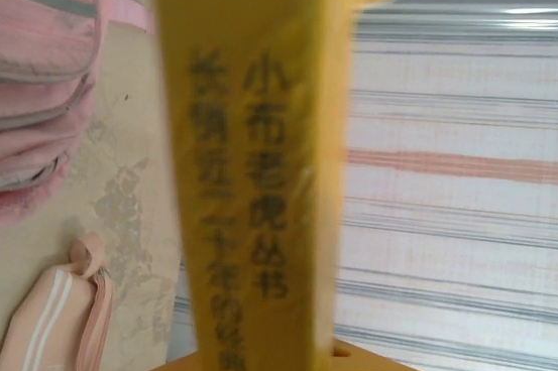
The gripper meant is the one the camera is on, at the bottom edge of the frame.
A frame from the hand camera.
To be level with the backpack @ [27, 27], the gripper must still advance 20.2 centimeters.
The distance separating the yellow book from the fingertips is 7.6 centimeters.
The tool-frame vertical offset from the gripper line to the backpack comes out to 6.7 centimeters up.
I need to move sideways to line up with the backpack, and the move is 15.8 centimeters to the left.
